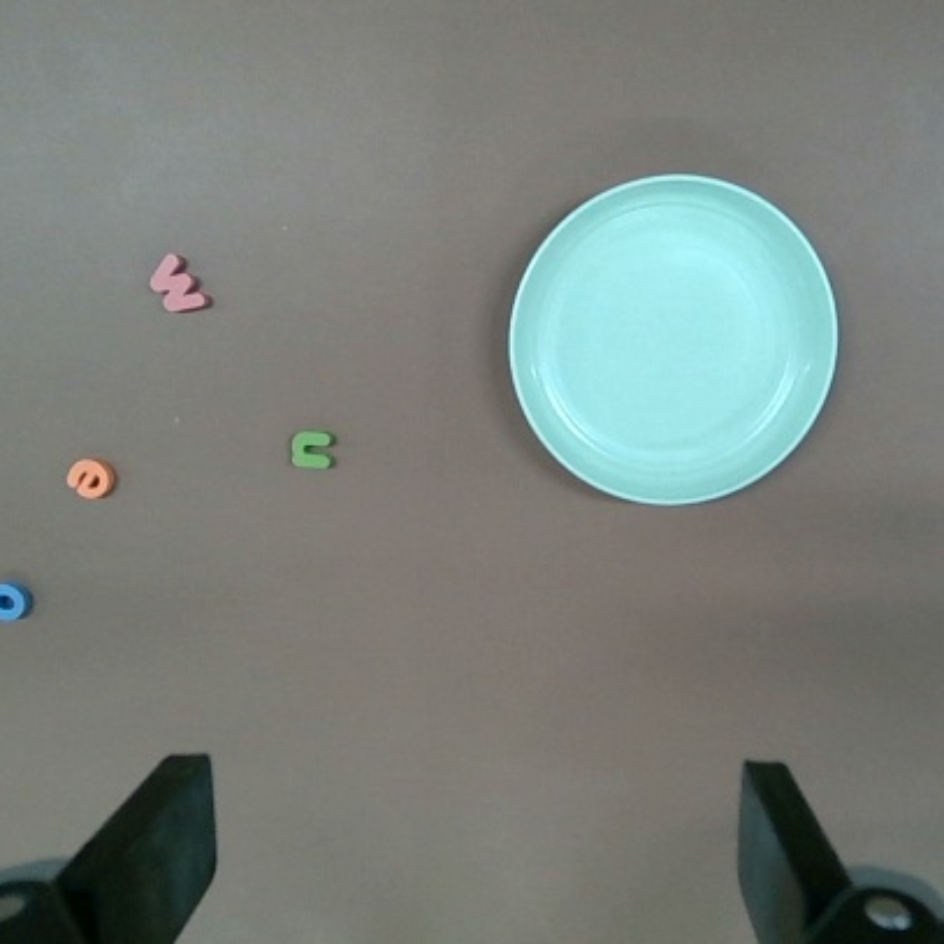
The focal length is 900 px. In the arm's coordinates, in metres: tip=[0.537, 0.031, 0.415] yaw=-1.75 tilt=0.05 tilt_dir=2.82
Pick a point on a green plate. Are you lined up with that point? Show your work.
Green plate: at (673, 339)
Spot straight below the gripper: (524, 442)
Gap right in the picture ≈ 0.094 m
Gap up in the picture ≈ 0.064 m
Picture right, in the arm's axes = (cos(yaw), sin(yaw)) = (cos(-1.75), sin(-1.75)) = (-0.178, -0.984)
Picture up, in the arm's axes = (-sin(yaw), cos(yaw)) = (0.984, -0.178)
Move = gap right × picture right + gap up × picture up = 0.094 × (-0.178, -0.984) + 0.064 × (0.984, -0.178) = (0.046, -0.104) m
Target = tip + move = (0.537, 0.031) + (0.046, -0.104) = (0.583, -0.073) m
Distance to move = √(0.046² + (-0.104)²) = 0.114 m
Lined up (within 0.02 m)? 0.114 ≥ 0.02, so no
